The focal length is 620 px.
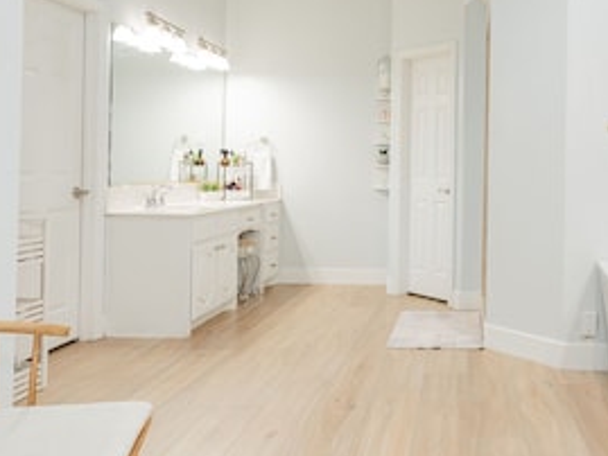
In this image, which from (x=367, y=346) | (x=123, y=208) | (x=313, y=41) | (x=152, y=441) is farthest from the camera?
(x=313, y=41)

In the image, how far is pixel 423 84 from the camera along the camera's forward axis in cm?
509

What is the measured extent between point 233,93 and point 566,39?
355cm

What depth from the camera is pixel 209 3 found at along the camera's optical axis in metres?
5.57

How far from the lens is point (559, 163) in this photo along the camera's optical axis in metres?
3.13

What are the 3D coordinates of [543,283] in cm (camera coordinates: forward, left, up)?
(328, -134, -32)

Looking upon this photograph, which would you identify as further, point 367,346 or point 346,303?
point 346,303

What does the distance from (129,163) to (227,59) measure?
1.73 metres

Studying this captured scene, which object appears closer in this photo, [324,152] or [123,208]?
[123,208]

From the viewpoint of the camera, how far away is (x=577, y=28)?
119 inches

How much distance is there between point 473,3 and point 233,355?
303cm

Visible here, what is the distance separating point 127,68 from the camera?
4.57 metres

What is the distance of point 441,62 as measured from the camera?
4903 millimetres

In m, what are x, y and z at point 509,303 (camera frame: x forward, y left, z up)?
(3.50, -1.21, -0.45)

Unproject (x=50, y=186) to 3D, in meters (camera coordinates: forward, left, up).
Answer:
(4.03, 1.38, 0.27)

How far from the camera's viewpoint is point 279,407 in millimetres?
3020

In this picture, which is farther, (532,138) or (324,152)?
(324,152)

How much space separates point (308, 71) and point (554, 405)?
3.93m

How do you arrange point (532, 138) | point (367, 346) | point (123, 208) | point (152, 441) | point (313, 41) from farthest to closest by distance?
point (313, 41), point (123, 208), point (367, 346), point (532, 138), point (152, 441)

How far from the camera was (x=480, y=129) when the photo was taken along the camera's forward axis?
458 cm

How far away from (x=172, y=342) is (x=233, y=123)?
244cm

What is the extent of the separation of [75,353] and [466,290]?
260 cm

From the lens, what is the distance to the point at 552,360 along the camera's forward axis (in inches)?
128
